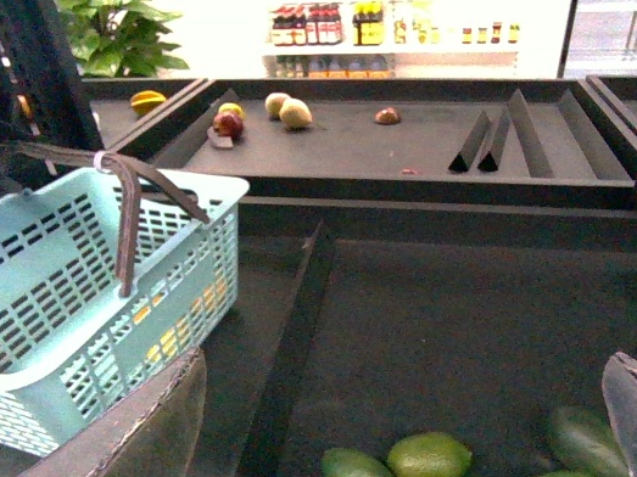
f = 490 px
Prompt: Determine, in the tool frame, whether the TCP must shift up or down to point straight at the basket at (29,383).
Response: It's down.

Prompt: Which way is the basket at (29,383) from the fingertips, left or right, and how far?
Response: 27.1cm left or so.

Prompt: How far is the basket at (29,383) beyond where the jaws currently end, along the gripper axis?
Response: 20.1cm more.

